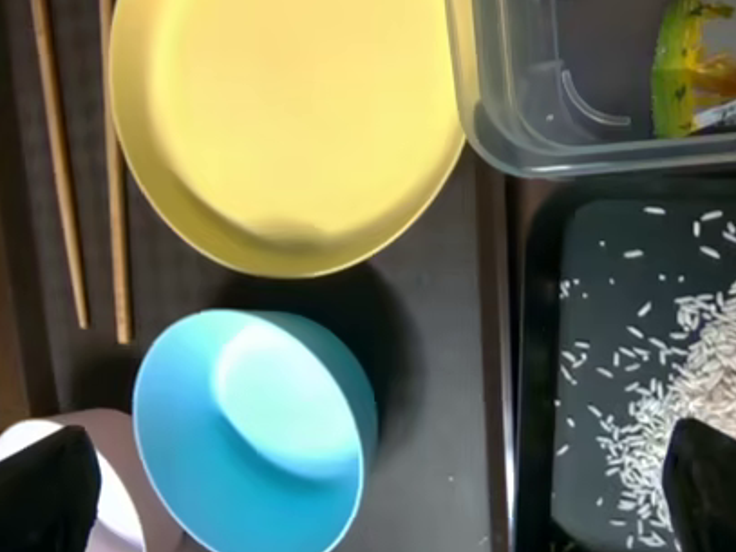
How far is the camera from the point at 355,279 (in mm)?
276

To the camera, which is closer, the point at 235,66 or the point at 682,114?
the point at 682,114

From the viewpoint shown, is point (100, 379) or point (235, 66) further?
point (100, 379)

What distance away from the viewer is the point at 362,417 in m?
0.249

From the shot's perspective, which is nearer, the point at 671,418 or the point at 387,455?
the point at 671,418

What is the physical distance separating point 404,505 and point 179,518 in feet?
0.352

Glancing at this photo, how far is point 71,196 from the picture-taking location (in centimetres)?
33.8

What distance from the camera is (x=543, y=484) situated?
258 millimetres

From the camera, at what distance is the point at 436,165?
246 millimetres

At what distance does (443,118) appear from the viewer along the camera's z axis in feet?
0.803

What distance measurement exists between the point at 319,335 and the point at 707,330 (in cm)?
15.8

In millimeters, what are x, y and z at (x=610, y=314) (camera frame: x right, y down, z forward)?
(97, 15, 235)

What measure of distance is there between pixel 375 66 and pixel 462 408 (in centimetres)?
15.7

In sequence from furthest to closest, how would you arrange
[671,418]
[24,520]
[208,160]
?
[208,160], [671,418], [24,520]

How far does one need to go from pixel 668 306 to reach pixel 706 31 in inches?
3.93

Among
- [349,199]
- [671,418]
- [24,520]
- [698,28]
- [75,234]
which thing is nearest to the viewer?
[24,520]

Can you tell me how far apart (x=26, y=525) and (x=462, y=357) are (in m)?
0.205

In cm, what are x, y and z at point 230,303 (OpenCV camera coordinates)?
(-7.2, 1.4, 30.6)

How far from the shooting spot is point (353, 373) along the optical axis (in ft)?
0.868

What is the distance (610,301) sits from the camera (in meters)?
0.234

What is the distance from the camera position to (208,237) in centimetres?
29.0

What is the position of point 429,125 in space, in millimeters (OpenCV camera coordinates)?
(26, -64, 248)

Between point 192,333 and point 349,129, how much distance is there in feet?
0.394
